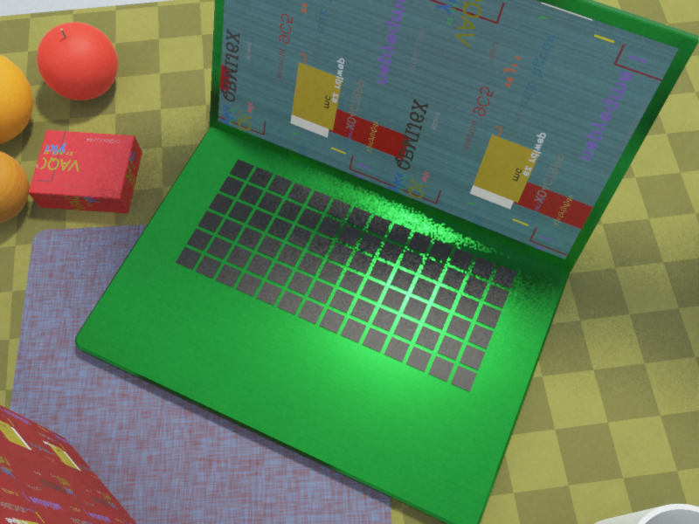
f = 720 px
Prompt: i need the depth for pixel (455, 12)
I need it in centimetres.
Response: About 50.4cm.

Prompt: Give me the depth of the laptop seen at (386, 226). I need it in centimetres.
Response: About 61.6cm.

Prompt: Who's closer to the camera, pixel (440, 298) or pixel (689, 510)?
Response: Pixel (689, 510).

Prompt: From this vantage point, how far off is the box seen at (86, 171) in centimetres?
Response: About 61.9cm.

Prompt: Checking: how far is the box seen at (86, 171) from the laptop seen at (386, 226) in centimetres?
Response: About 26.3cm.

